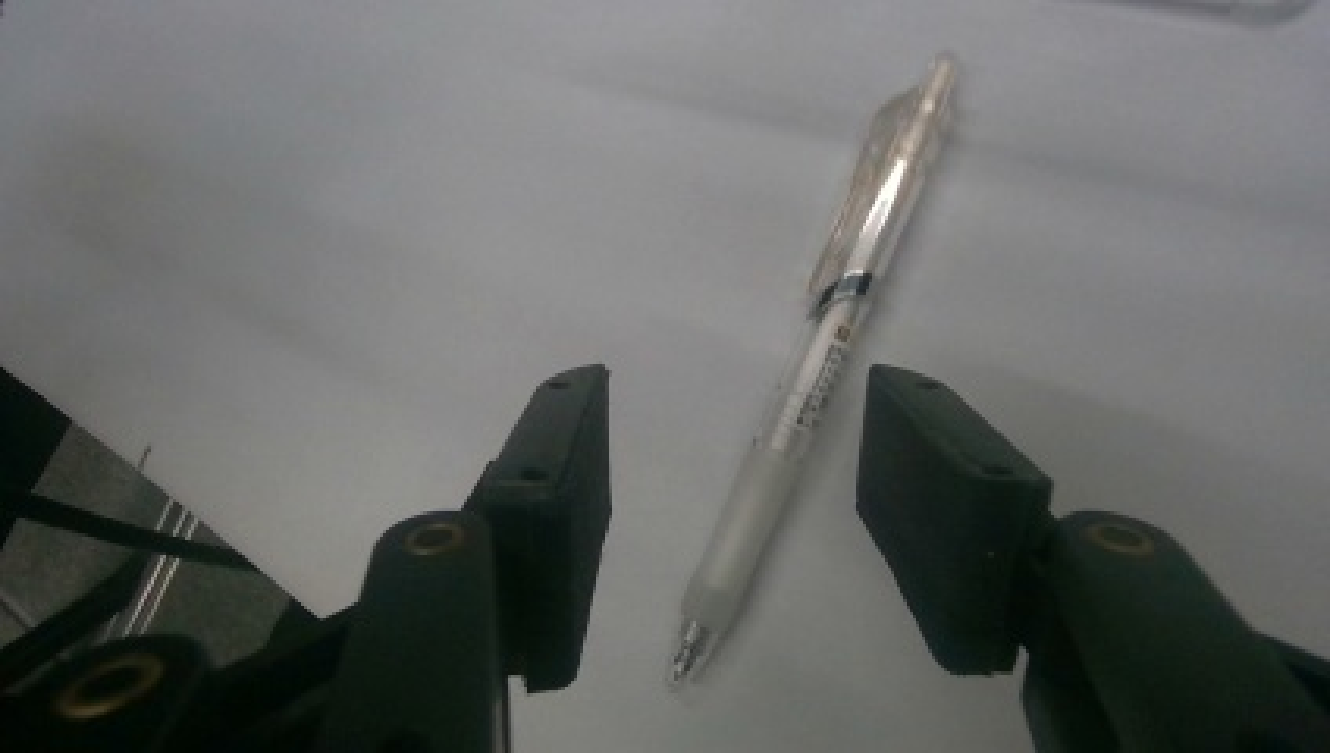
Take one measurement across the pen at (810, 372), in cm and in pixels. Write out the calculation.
True size ≈ 15.1 cm
Edges: (688, 678), (935, 60)
Apparent size = sqrt((935 - 688)^2 + (678 - 60)^2) = 666 px
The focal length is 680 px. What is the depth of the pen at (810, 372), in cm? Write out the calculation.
Depth = focal length * true size / apparent size = 680 * 15.1 / 666 = 15.4 cm
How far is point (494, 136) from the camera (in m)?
0.20
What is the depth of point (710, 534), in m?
0.15
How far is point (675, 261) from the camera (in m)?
0.17
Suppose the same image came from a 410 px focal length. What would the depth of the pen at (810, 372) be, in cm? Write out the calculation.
Depth = focal length * true size / apparent size = 410 * 15.1 / 666 = 9.3 cm
